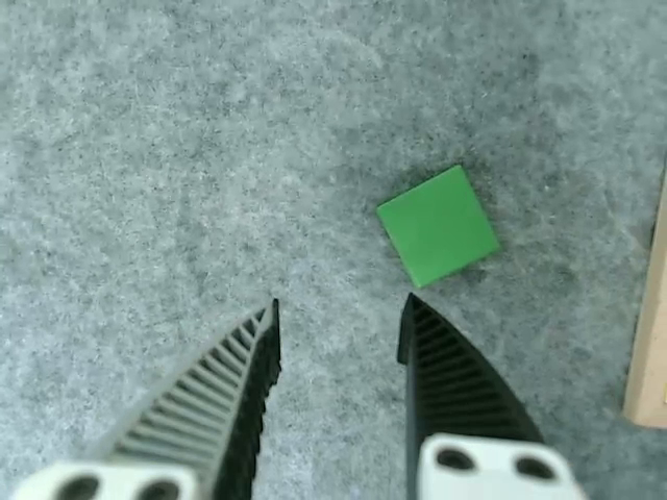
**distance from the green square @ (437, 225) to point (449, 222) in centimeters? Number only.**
0.5

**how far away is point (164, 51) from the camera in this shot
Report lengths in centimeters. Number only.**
18.6

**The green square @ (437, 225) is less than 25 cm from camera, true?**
yes

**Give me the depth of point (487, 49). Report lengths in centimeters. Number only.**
18.2

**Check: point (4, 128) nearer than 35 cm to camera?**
yes

